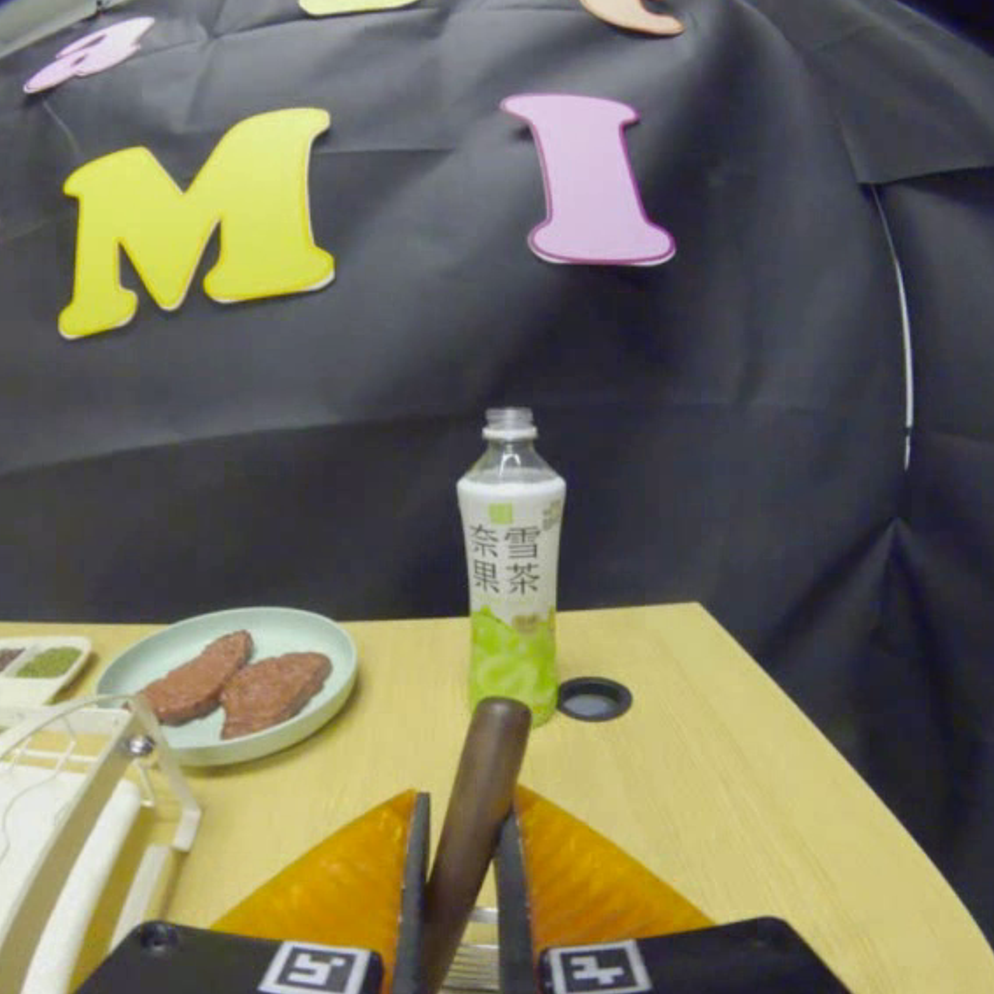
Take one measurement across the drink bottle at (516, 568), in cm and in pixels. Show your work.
Real span ≈ 4.8 cm
Edge pixels: (467, 568), (558, 568)
Span in the image = 558 - 467 = 91 px
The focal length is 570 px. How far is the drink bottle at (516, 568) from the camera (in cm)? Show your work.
Depth = focal length * real span / span in the image = 570 * 4.8 / 91 = 30.1 cm
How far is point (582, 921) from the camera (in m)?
0.080
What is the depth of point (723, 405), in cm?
54.3
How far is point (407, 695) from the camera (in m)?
0.393
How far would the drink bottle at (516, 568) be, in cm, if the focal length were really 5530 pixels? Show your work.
Depth = focal length * real span / span in the image = 5530 * 4.8 / 91 = 291.7 cm
